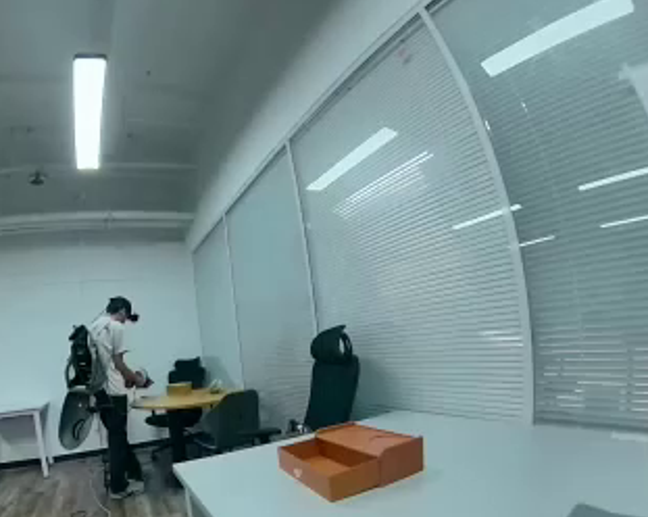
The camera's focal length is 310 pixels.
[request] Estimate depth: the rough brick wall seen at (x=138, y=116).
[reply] Not in the image.
